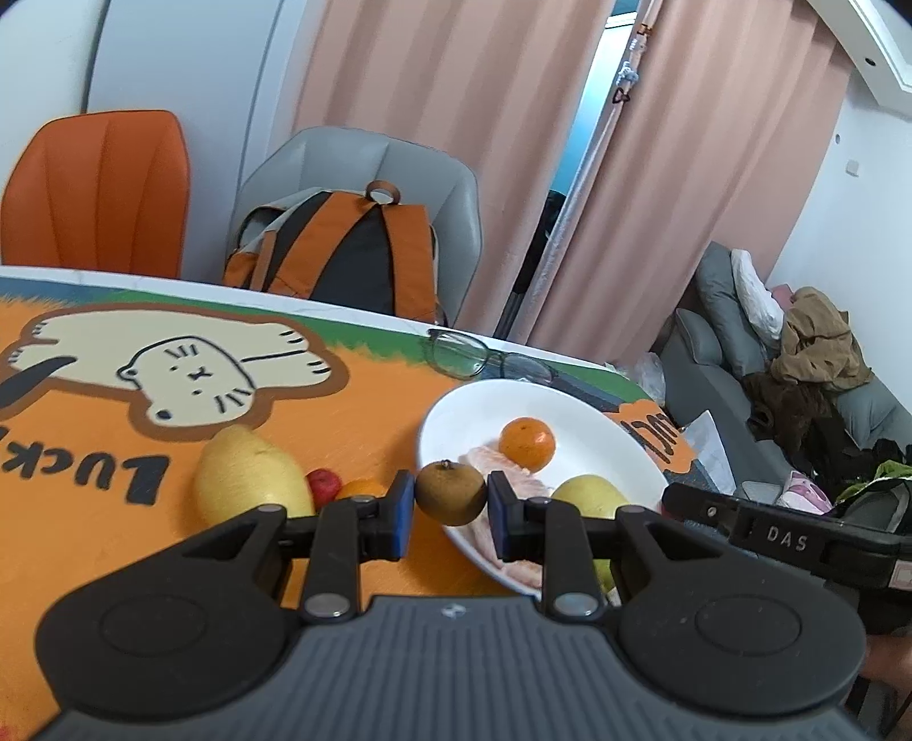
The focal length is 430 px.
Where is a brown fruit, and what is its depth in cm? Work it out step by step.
Pixel: (451, 492)
Opposite edges: (446, 526), (454, 462)
Apparent size = √((454 - 446)² + (526 - 462)²) = 64 px
Real size ≈ 2.2 cm
Depth = focal length × real size / apparent size = 430 × 2.2 / 64 = 14.8 cm
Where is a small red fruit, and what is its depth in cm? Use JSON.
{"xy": [324, 483], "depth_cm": 23.6}
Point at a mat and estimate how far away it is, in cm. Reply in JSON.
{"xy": [354, 411], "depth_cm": 32.6}
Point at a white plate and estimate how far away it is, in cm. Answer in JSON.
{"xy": [570, 408], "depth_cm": 35.7}
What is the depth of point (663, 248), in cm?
164.1
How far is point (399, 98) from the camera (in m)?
1.16
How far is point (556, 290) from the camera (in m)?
1.67
